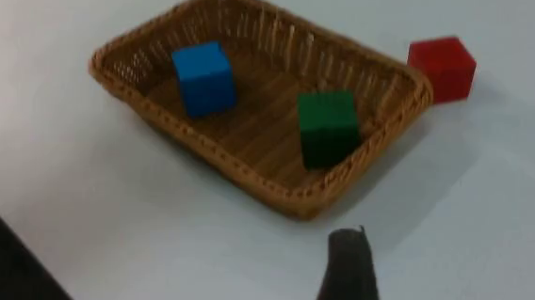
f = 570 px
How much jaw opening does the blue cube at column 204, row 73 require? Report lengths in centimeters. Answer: 5.1 centimeters.
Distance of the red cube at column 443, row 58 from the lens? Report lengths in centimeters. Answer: 55.4 centimeters.
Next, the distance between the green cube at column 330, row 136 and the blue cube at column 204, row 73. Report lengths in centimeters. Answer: 13.8 centimeters.
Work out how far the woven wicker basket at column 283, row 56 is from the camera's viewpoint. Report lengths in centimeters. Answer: 61.1 centimeters.
